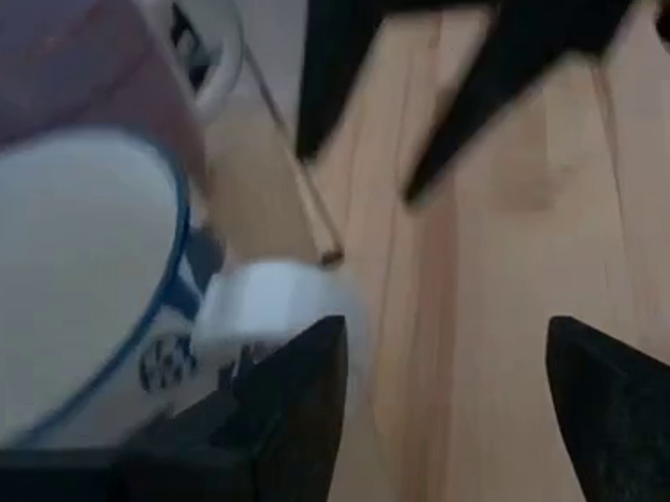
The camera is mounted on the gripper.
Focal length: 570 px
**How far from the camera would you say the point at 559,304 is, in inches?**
roughly 13.9 inches

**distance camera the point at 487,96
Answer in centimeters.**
roughly 13.9 centimeters

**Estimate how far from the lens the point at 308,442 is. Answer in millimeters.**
roughly 78 millimeters

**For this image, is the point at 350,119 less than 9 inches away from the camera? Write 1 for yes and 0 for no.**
0

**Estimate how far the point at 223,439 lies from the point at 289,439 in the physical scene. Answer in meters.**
roughly 0.009 meters

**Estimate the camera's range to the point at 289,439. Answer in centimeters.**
roughly 7.0 centimeters

